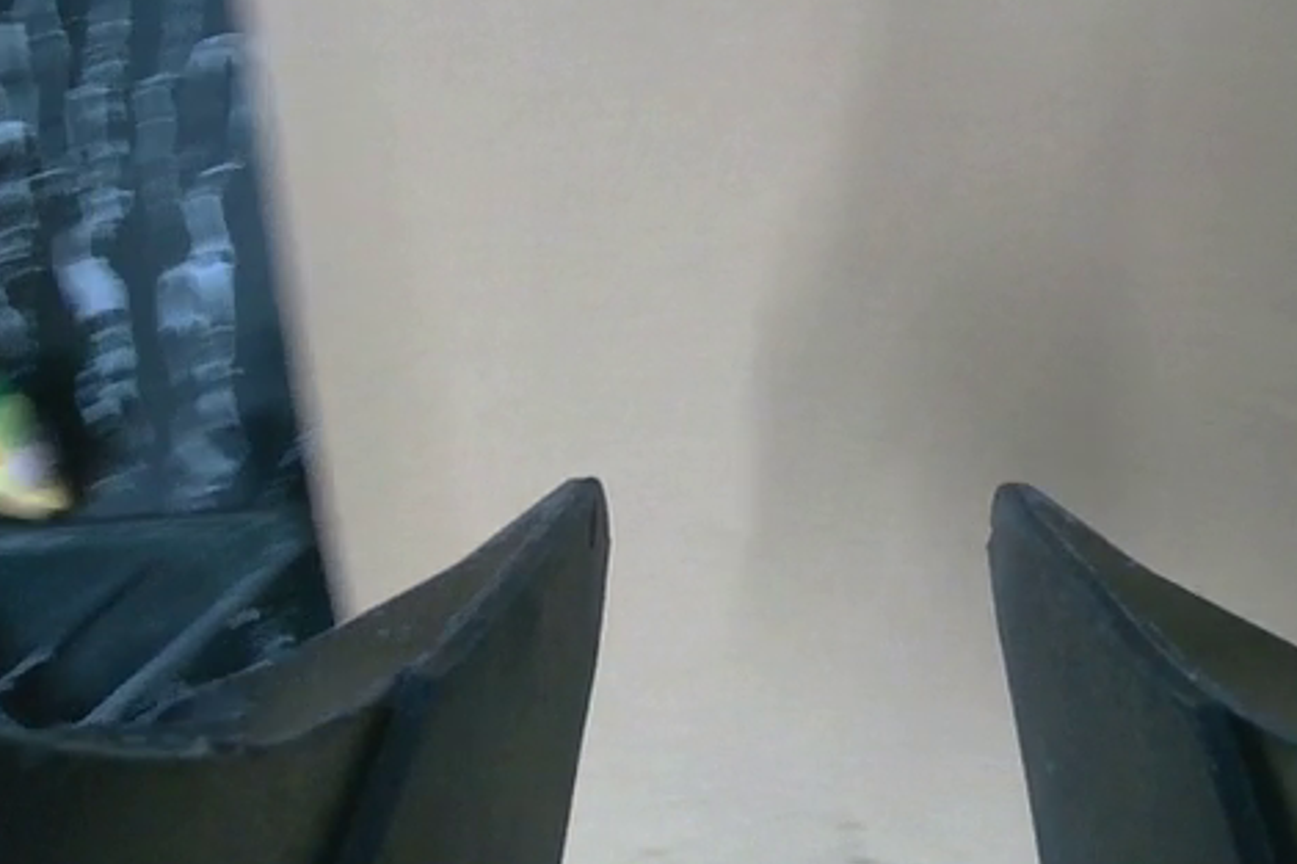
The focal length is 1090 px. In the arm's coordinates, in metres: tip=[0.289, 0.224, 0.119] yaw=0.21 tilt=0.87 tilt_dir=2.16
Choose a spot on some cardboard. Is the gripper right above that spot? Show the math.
Cardboard: at (832, 125)
Spot straight below the gripper: (904, 453)
Offset right in the picture: about -0.013 m
Offset up in the picture: about 0.058 m
Picture right, in the arm's axes = (cos(yaw), sin(yaw)) = (cos(0.21), sin(0.21)) = (0.978, 0.208)
Picture up, in the arm's axes = (-sin(yaw), cos(yaw)) = (-0.208, 0.978)
Move = offset right * picture right + offset up * picture up = -0.013 * (0.978, 0.208) + 0.058 * (-0.208, 0.978) = (-0.025, 0.054) m
New position = tip + move = (0.289, 0.224) + (-0.025, 0.054) = (0.264, 0.278) m
Length of the move = sqrt((-0.025)^2 + 0.054^2) = 0.060 m
Lined up (within 0.02 m)? 0.060 >= 0.02, so no
